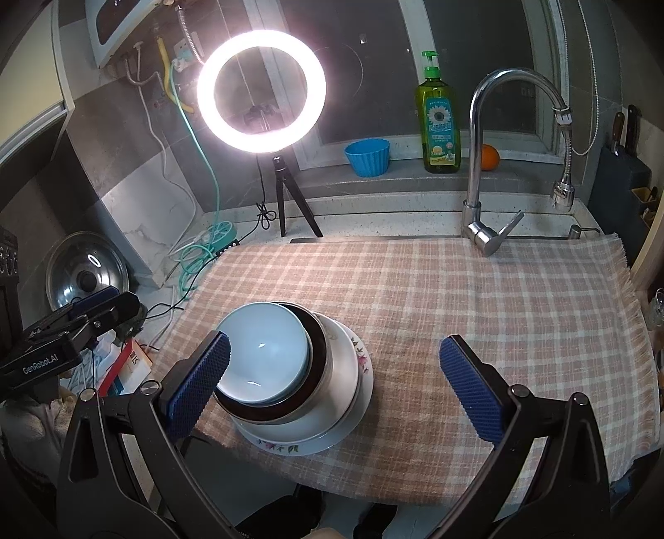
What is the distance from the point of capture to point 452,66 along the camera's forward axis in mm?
430

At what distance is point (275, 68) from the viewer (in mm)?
506

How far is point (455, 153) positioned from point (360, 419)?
0.534 metres

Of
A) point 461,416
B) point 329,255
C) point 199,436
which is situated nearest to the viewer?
point 461,416

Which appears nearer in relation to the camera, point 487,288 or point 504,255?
point 487,288

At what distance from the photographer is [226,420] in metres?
0.295

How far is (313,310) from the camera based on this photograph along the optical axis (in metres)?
0.405

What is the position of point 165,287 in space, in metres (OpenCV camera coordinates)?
(-0.483, 0.074, 0.620)

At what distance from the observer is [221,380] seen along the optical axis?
0.216 meters

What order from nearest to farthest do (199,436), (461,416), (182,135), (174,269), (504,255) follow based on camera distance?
1. (461,416)
2. (199,436)
3. (504,255)
4. (182,135)
5. (174,269)

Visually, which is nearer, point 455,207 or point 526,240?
point 526,240

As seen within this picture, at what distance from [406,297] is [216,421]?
34.9 cm

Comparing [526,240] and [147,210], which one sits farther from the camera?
[147,210]

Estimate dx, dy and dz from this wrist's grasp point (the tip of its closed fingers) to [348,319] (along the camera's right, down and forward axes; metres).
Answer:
(0.022, 0.050, 0.248)

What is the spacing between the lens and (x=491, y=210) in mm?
517

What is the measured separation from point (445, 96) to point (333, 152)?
1.166 ft

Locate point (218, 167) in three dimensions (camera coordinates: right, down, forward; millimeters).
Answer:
(-336, -276, 659)

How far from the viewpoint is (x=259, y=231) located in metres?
0.696

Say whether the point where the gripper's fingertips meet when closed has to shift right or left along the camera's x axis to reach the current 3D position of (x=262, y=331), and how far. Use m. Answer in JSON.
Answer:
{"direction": "left", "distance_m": 0.074}

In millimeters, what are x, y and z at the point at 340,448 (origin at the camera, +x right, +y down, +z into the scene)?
(9, 222, 243)

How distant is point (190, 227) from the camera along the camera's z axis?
75.1 centimetres

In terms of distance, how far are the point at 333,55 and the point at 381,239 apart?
479 millimetres

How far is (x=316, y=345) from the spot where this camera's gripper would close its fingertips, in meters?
0.124

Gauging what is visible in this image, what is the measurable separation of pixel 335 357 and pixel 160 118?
0.809 metres

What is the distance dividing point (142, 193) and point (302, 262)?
528 mm

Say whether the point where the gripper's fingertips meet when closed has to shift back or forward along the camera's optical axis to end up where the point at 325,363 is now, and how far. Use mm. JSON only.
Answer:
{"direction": "forward", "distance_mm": 105}

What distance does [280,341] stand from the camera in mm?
243
